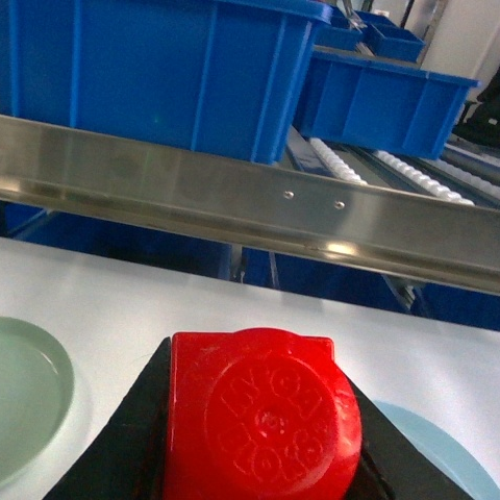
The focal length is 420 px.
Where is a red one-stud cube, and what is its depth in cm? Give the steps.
Pixel: (267, 411)
Opposite edges: (169, 414), (359, 414)
Size in the image = 359 - 169 = 190 px
Physical size ~ 3.1 cm
Distance from the camera = focal length * physical size / size in the image = 420 * 3.1 / 190 = 6.9 cm
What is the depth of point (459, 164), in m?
0.949
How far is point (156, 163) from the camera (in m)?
0.455
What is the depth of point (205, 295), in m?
0.537
